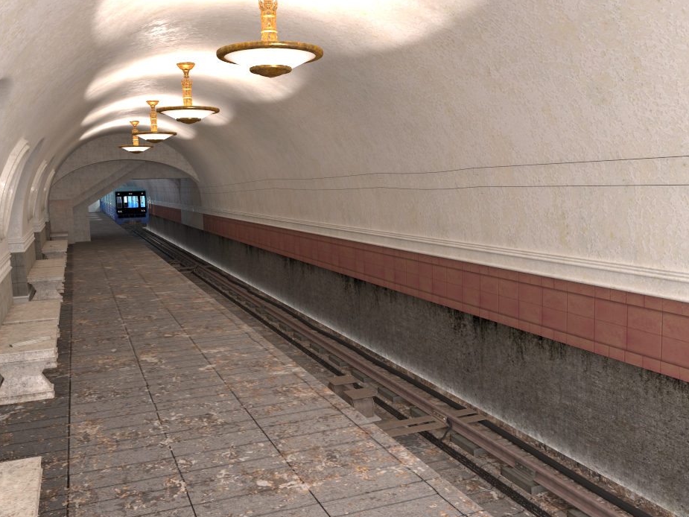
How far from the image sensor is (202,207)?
25.8m

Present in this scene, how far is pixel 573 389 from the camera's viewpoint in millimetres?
7041

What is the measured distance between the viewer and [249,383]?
22.4ft

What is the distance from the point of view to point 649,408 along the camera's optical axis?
6112mm

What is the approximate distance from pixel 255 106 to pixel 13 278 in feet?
17.8

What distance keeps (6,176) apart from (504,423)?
6396 millimetres

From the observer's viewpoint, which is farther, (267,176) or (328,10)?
(267,176)

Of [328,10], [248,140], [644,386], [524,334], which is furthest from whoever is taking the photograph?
[248,140]

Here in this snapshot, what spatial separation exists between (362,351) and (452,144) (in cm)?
478

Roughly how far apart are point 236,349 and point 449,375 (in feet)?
10.2

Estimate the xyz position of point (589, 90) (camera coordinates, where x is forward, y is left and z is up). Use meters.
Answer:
(5.74, -2.12, 1.45)

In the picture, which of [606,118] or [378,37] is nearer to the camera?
[606,118]

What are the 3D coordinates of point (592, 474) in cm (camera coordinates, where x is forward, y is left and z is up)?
(677, -253, -220)

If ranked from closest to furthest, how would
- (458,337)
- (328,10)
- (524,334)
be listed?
(328,10) → (524,334) → (458,337)

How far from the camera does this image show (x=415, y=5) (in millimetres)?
6340

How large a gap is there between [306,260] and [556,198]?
8.40 meters

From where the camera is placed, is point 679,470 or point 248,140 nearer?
point 679,470

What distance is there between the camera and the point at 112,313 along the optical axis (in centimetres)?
1080

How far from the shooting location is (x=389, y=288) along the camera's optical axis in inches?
434

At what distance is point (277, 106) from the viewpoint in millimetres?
12037

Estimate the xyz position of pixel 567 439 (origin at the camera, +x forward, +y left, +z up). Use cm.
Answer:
(719, -242, -197)

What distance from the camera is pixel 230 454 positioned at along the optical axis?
16.5 feet

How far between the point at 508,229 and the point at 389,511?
4374mm
